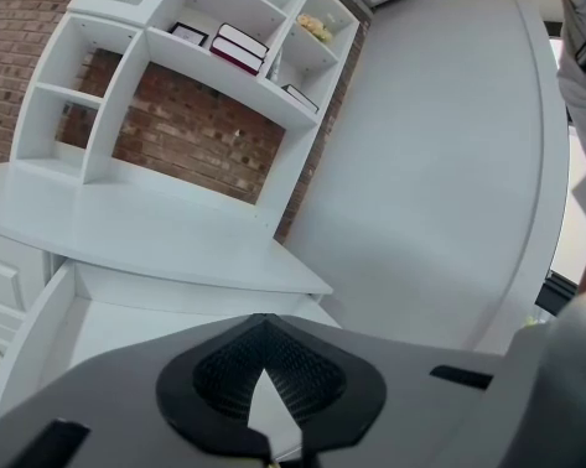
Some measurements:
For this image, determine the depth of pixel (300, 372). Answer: 7.8 centimetres.
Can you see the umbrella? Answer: No.
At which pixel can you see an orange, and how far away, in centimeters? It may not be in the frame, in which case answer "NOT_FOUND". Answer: NOT_FOUND
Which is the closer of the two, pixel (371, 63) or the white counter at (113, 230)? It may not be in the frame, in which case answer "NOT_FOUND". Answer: The white counter at (113, 230).
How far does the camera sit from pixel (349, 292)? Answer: 83.6 centimetres.
